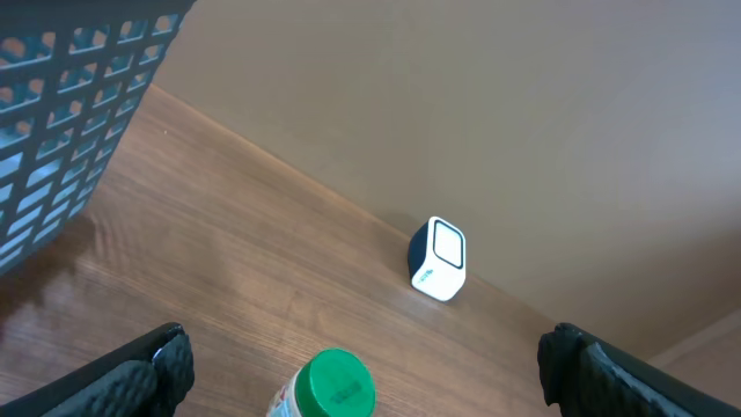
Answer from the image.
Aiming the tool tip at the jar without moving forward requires 2 centimeters left and 11 centimeters down.
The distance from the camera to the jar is 21 centimeters.
